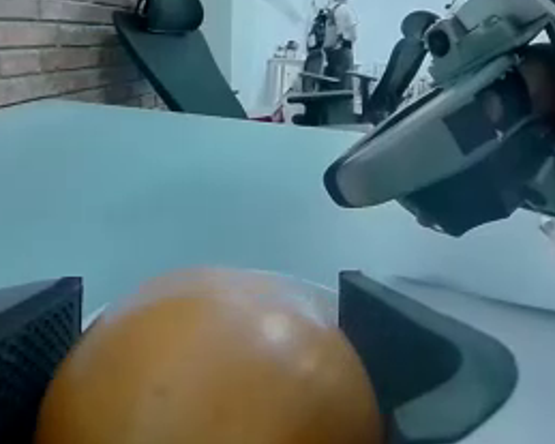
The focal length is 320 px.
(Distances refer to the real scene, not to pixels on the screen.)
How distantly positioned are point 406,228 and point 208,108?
2.502 ft

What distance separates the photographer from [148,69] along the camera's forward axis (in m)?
0.679

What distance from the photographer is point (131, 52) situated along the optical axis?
64.8 cm

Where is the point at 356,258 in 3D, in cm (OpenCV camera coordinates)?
(5.4, 2.6, 23.2)

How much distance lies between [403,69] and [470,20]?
4.813 feet

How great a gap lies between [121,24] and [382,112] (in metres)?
1.336

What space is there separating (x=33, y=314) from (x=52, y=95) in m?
0.759

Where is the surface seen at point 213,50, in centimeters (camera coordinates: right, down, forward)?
(-26.5, -73.5, 124.5)

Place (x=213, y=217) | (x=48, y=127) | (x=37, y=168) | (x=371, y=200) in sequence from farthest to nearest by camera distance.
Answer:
(x=48, y=127) → (x=37, y=168) → (x=213, y=217) → (x=371, y=200)

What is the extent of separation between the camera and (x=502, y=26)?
13.0 cm

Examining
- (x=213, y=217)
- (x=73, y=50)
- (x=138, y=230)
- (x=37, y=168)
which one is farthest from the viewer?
(x=73, y=50)

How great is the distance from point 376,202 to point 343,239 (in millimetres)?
100

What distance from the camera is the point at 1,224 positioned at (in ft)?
0.649

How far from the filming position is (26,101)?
52.5cm

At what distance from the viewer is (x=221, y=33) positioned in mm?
1209

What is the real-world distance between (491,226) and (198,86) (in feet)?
2.732

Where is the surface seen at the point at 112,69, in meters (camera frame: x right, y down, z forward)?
(-0.473, -0.422, 0.778)

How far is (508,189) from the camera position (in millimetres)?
162

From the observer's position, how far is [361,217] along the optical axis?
28.3cm

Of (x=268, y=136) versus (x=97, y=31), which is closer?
(x=268, y=136)

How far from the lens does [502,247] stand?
0.830 feet

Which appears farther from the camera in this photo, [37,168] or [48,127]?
[48,127]
